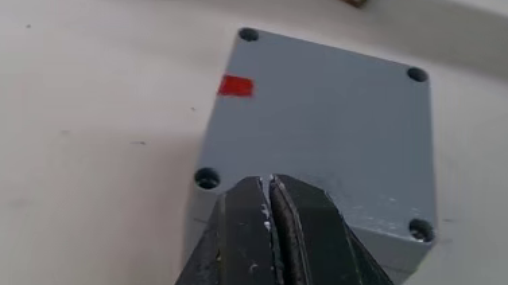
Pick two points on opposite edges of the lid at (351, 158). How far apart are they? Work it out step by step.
Real size ≈ 7.2 cm
Edges: (201, 144), (433, 167)
Size in the image = √((433 - 201)² + (167 - 144)²) = 233 px
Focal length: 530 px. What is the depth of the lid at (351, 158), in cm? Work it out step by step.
Distance = focal length · real size / size in the image = 530 · 7.2 / 233 = 16.4 cm
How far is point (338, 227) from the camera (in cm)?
7.4
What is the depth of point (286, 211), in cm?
7.9
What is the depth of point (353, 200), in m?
0.15
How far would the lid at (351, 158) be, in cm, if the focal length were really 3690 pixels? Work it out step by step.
Distance = focal length · real size / size in the image = 3690 · 7.2 / 233 = 114.0 cm
